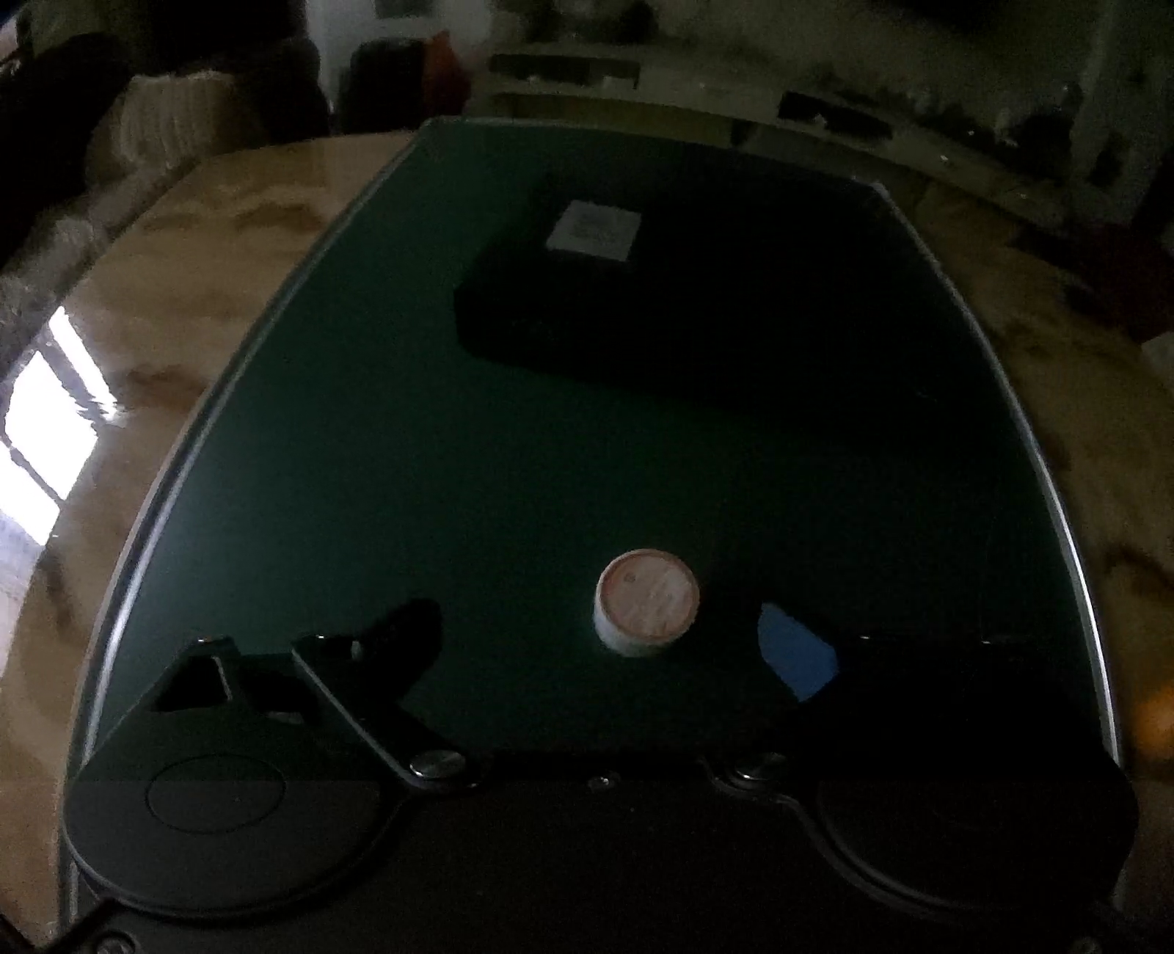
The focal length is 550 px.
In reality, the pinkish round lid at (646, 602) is 0.04 m wide.
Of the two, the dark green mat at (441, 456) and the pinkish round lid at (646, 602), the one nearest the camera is the pinkish round lid.
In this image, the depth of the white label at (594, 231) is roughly 0.31 m.
